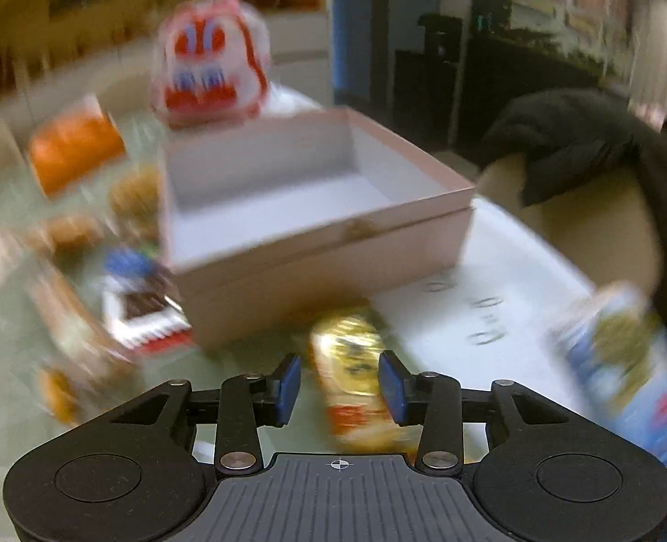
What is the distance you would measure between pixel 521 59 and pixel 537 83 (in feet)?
0.562

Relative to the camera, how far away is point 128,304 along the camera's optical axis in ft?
0.689

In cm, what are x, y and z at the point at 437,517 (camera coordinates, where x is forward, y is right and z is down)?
(4.4, 1.7, 4.1)

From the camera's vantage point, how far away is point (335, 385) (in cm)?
15.6

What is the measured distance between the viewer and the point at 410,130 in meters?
2.192

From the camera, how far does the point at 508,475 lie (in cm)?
5.1

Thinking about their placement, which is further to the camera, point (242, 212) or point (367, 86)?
point (367, 86)

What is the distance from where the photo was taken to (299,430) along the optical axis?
0.163m

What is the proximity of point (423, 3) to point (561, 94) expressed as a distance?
2210 mm

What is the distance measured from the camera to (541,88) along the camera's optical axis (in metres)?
1.418

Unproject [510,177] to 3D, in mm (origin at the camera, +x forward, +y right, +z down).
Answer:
(562, 329, -175)

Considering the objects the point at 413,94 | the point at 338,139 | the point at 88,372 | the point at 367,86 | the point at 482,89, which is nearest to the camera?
the point at 88,372

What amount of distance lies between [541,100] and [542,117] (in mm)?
46

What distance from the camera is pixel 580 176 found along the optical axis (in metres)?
0.424

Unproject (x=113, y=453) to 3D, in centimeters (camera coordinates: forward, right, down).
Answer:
(5.4, -4.7, 3.8)

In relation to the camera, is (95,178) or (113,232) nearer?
(113,232)

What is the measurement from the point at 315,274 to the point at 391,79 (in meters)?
3.011

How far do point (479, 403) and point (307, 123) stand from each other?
0.320 m

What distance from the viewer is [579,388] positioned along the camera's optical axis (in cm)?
17.0

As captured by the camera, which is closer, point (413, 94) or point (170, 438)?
point (170, 438)

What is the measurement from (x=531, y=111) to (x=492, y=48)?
1.614 meters

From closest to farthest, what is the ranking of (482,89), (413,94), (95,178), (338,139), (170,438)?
(170,438)
(338,139)
(95,178)
(482,89)
(413,94)

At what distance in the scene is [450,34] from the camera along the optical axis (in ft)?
5.580
